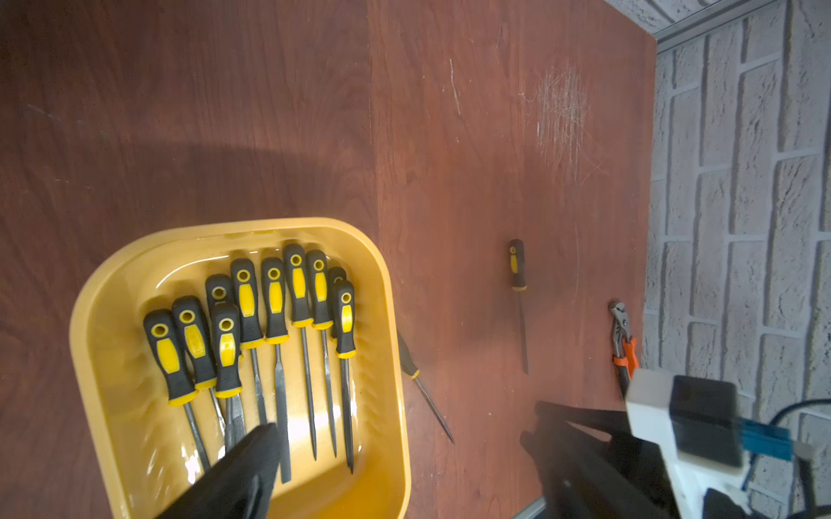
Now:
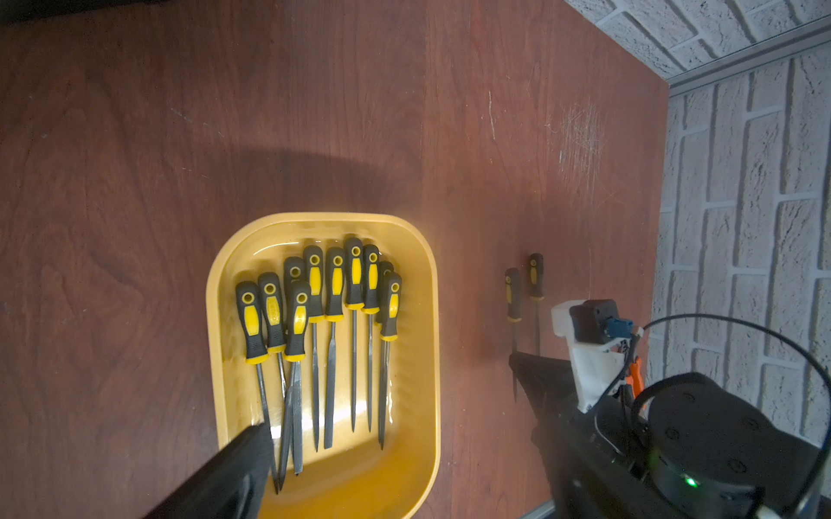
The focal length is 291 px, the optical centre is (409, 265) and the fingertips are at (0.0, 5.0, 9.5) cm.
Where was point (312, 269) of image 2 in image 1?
[241, 287]
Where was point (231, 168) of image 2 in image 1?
[124, 174]
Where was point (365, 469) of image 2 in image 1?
[334, 498]
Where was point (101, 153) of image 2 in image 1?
out of view
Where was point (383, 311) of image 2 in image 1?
[336, 325]
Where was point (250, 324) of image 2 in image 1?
[167, 360]
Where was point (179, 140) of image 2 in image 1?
[46, 145]
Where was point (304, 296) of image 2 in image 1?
[229, 322]
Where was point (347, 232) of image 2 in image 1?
[286, 238]
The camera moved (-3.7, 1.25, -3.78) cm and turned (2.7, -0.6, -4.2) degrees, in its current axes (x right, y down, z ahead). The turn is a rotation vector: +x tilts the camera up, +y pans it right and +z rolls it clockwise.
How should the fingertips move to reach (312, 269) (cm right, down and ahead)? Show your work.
In image 1: (241, 287)
Lens distortion: small
Without the rotation = (241, 287) rotated by (-2.7, 0.6, 4.2) degrees = (243, 288)
Parallax in x = 243 − 312 = -69 px
Pixels from centre = 243 − 409 = -166 px
Depth = (focal length × move right − pixels from centre × move ahead) / parallax = (291 × (-3.7) − (-166) × (-3.78)) / (-69) = (-1076.7 − 627.48) / (-69) = -1704.18 / (-69) = 24.7 cm
Right of the camera = (x − centre x) × depth / focal length = (312 − 409) × 24.7 / 291 = -8.2 cm
Down from the camera = (y − centre y) × depth / focal length = (269 − 265) × 24.7 / 291 = 0.3 cm
From the fingertips = (right, down, depth) − fingertips = (-8.2, 0.3, 24.7) − (0.0, 5.0, 9.5) = (-8.2, -4.7, 15.2) cm
Between the fingers? no
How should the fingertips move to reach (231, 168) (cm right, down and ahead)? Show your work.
In image 1: (124, 174)
Lens distortion: small
Without the rotation = (124, 174) rotated by (-2.7, 0.6, 4.2) degrees = (141, 170)
Parallax in x = 141 − 231 = -90 px
Pixels from centre = 141 − 409 = -268 px
Depth = (focal length × move right − pixels from centre × move ahead) / parallax = (291 × (-3.7) − (-268) × (-3.78)) / (-90) = (-1076.7 − 1013.04) / (-90) = -2089.74 / (-90) = 23.2 cm
Right of the camera ≈ -14.2 cm
Down from the camera ≈ -7.3 cm
From the fingertips = (right, down, depth) − fingertips = (-14.2, -7.3, 23.2) − (0.0, 5.0, 9.5) = (-14.2, -12.3, 13.7) cm
Between the fingers? no
